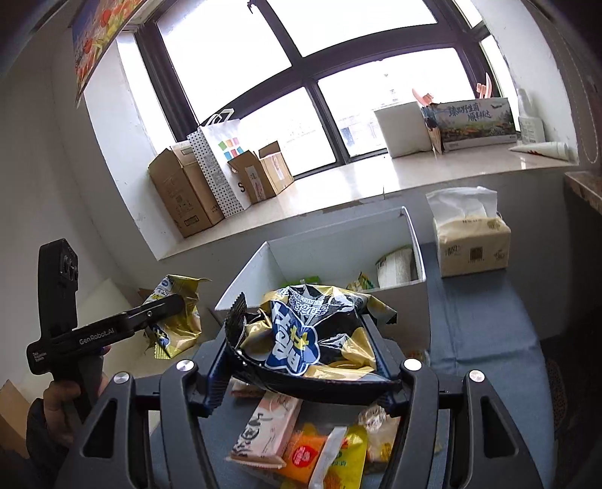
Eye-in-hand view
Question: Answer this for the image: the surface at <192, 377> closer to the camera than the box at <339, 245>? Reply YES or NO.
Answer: YES

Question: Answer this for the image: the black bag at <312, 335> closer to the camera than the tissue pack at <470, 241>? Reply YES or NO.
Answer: YES

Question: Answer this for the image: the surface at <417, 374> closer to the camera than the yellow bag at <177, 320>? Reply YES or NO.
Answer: YES

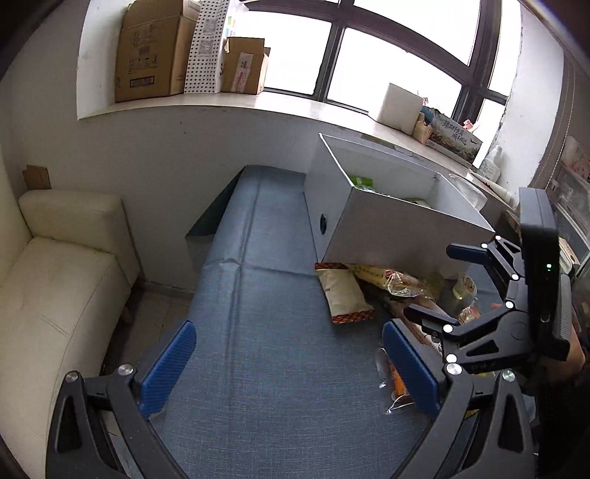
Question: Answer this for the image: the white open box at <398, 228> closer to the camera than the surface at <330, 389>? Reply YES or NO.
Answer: NO

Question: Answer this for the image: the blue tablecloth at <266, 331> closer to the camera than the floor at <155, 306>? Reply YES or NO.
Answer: YES

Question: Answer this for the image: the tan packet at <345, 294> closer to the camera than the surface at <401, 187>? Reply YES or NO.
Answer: YES

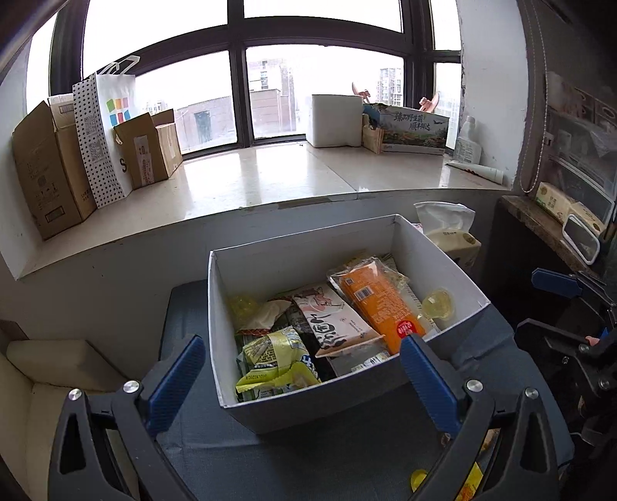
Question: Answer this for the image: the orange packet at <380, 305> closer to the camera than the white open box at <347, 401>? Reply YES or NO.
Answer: NO

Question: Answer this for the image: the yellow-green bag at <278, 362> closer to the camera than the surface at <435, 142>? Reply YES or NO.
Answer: YES

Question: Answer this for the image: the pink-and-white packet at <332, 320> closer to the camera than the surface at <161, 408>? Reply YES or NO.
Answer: NO

